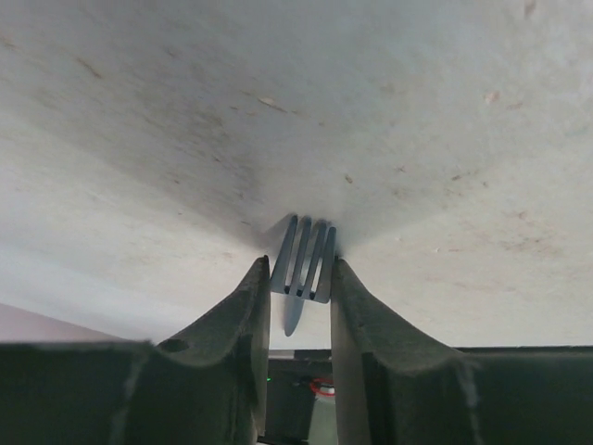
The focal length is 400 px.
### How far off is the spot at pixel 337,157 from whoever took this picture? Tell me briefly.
9.5 cm or so.

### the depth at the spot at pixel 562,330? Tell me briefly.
Depth: 16.7 cm.

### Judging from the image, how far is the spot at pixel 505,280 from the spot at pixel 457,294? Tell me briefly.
Estimated: 2.4 cm.

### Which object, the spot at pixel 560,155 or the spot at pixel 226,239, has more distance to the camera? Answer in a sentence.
The spot at pixel 226,239 lies farther out.

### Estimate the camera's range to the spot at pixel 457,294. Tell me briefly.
About 15.5 cm from the camera.

